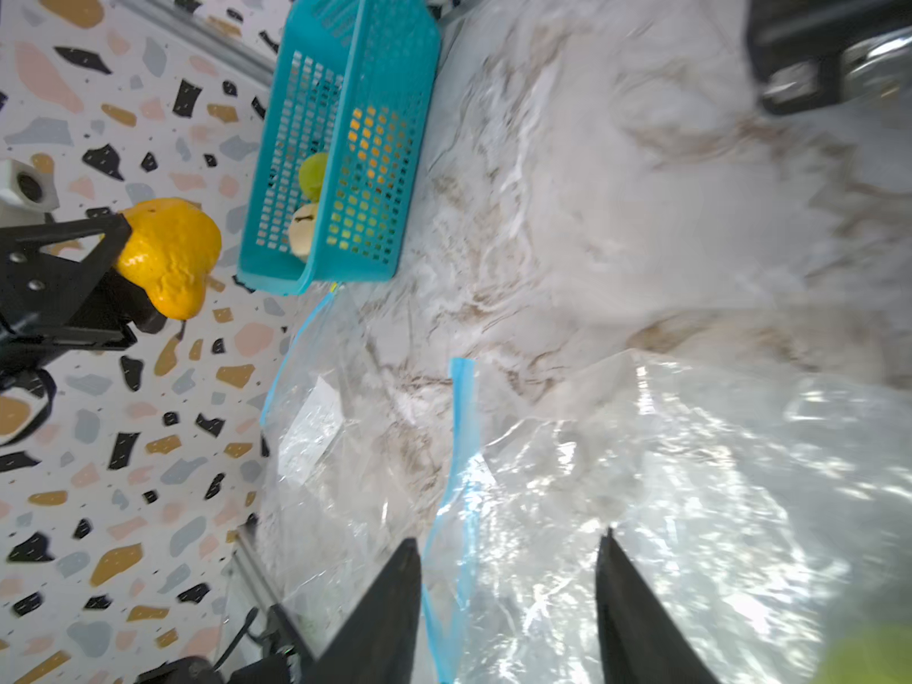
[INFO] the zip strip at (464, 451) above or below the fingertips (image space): above
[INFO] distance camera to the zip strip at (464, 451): 33.4 cm
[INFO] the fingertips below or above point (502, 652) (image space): above
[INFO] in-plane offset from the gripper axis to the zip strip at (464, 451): 4.1 cm left, then 14.2 cm down
